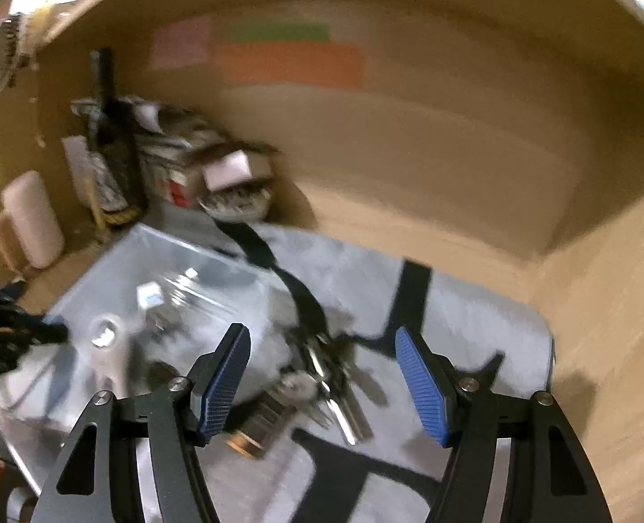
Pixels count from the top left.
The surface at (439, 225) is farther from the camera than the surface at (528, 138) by 12 centimetres.
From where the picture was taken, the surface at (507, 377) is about 23 centimetres away.
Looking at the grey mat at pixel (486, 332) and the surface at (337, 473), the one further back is the grey mat at pixel (486, 332).
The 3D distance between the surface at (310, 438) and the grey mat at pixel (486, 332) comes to 22 centimetres.
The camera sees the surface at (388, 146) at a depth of 33 centimetres.
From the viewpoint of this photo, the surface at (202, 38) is 30 centimetres away.
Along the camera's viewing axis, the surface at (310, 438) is 19 centimetres out.
